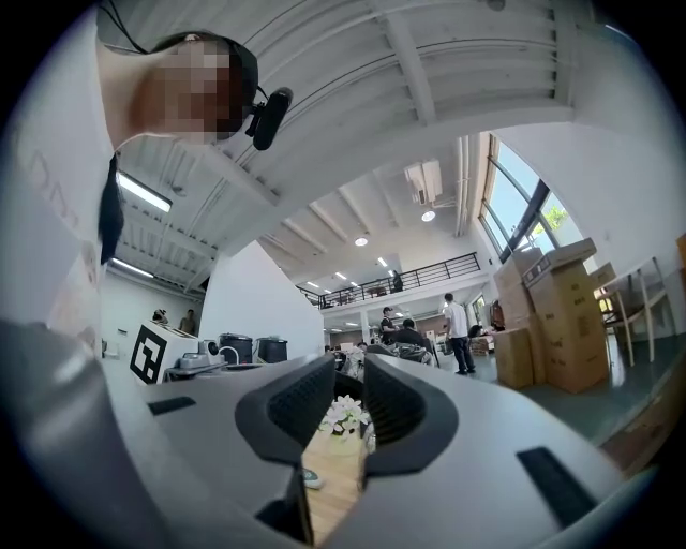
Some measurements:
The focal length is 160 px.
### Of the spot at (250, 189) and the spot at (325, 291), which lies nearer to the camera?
The spot at (250, 189)

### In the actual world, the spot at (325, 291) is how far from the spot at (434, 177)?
Roughly 6.86 metres

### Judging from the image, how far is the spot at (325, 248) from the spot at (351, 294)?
Roughly 2.73 metres

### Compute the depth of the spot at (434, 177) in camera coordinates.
Roughly 4.19 metres

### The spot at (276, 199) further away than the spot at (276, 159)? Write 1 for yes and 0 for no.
1

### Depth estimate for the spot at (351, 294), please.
Roughly 7.58 metres

